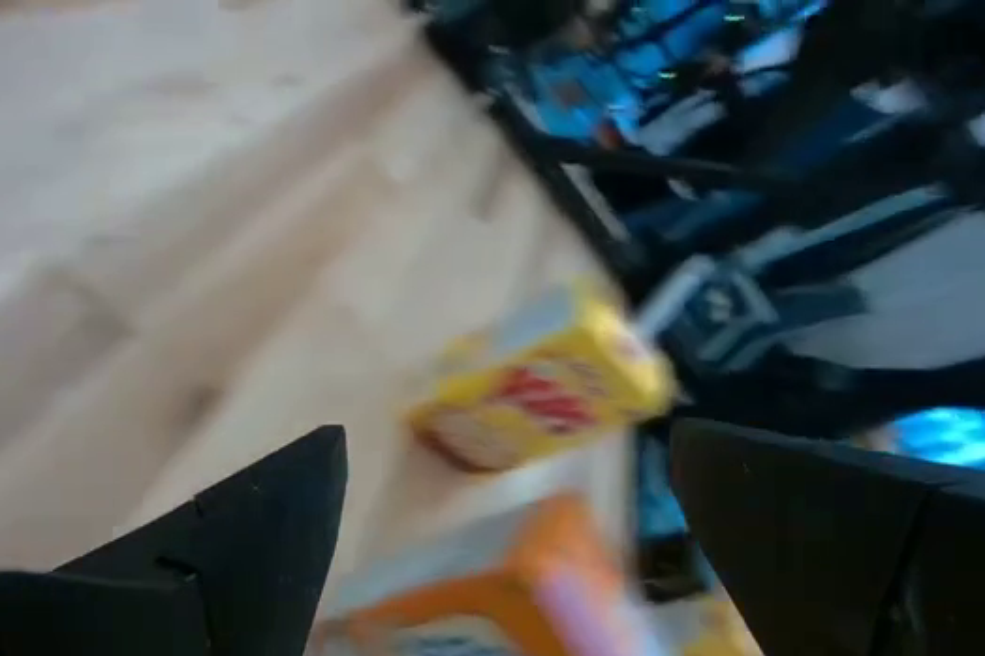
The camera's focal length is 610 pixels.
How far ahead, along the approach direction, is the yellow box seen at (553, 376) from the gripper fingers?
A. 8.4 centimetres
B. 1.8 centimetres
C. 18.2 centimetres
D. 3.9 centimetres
C.
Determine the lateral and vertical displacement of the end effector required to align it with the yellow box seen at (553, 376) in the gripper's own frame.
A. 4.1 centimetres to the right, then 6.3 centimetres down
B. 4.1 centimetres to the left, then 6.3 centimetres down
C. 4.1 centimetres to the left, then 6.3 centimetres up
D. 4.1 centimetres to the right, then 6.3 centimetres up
A.
